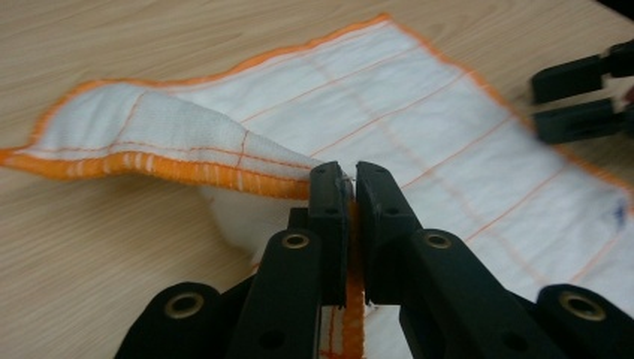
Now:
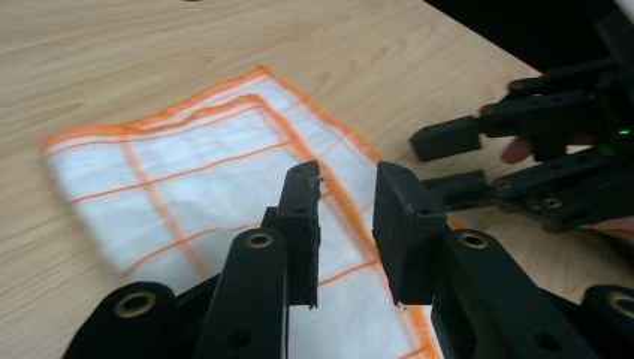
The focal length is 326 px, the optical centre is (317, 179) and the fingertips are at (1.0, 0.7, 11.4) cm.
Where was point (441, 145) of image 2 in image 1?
[560, 87]
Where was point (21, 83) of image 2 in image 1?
[197, 15]
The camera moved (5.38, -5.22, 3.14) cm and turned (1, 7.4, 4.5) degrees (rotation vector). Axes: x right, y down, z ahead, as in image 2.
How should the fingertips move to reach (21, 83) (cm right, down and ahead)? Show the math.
In image 1: (197, 15)
Lens distortion: small
Without the rotation = (197, 15) rotated by (-1, -7.4, -4.5) degrees = (135, 24)
Shift in x = 135 - 21 = 114 px
Pixels from centre = 135 - 317 = -182 px
Depth = (focal length × move right - pixels from centre × move ahead) / shift = (326 × 5.38 - (-182) × 3.14) / 114 = (1753.88 - (-571.48)) / 114 = 2325.36 / 114 = 20.4 cm
Right of the camera ≈ -18.7 cm
Down from the camera ≈ -6.1 cm
Offset = (right, down, depth) - fingertips = (-18.7, -6.1, 20.4) - (1.0, 0.7, 11.4) = (-19.7, -6.8, 9.0) cm
Between the fingers? no
